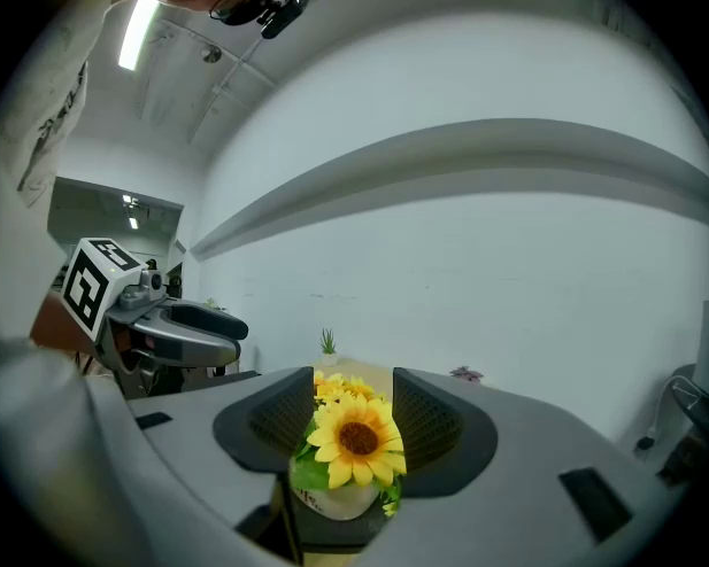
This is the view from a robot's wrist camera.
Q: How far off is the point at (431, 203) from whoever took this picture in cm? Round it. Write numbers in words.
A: fifty-two centimetres
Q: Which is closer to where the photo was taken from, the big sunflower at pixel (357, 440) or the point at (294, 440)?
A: the point at (294, 440)
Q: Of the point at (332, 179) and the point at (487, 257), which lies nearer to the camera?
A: the point at (487, 257)
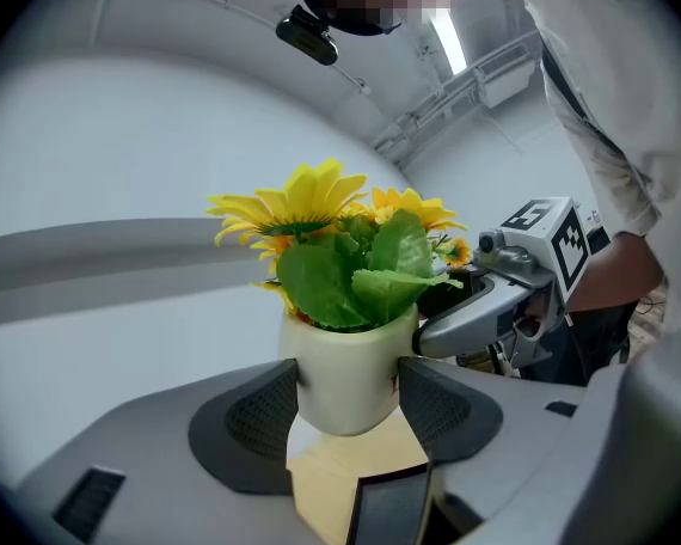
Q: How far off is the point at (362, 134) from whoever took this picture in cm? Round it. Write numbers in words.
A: two hundred three centimetres
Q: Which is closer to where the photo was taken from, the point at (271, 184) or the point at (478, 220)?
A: the point at (271, 184)
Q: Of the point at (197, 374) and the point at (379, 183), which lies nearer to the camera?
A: the point at (197, 374)
